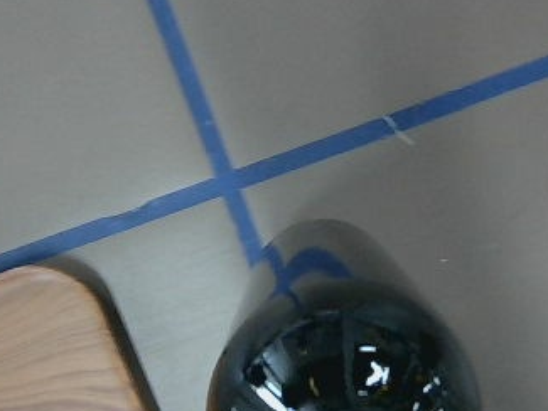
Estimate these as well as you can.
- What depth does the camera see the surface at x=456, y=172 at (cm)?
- About 38.4cm.
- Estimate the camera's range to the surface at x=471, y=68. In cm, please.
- About 37.9cm.
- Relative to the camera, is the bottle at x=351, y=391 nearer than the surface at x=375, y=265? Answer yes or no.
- Yes.
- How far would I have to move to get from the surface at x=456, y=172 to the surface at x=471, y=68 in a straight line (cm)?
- About 5.0cm.
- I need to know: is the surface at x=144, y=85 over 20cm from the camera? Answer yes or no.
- Yes.
